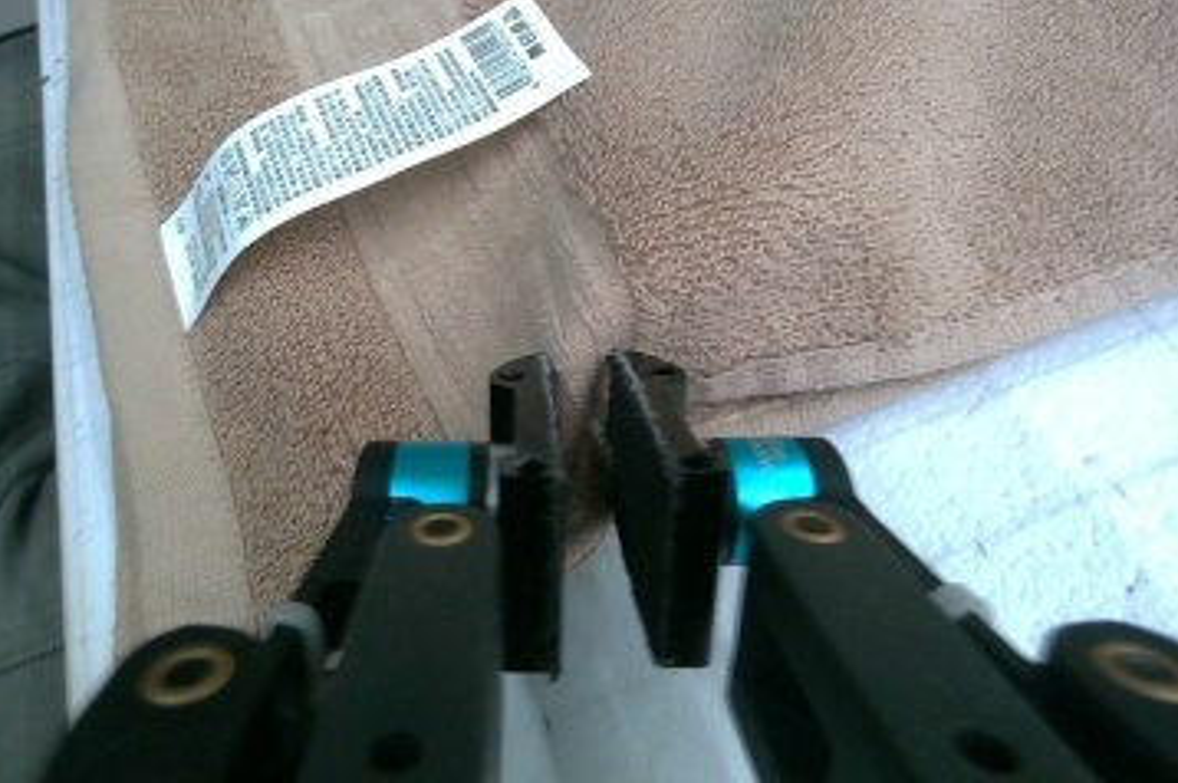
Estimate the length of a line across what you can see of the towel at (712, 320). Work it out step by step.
Real size ≈ 19.6 cm
Endpoints: (97, 320), (1084, 320)
Size in the image = 1084 - 97 = 987 px
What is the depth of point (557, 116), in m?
0.161
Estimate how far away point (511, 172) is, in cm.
15.4
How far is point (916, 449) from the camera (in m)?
0.100
